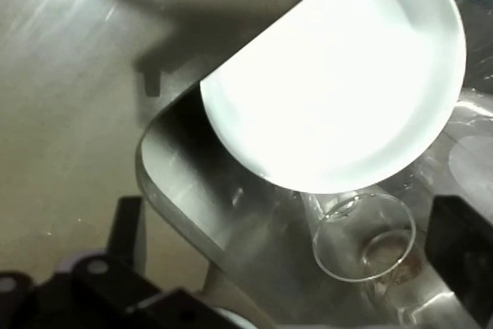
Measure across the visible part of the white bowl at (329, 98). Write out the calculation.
Actual size ≈ 15.9 cm
Opposite edges: (248, 168), (454, 2)
Size in the image = √((454 − 248)² + (168 − 2)²) = 265 px
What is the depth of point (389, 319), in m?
0.473
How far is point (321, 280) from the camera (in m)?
0.446
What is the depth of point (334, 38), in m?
0.337
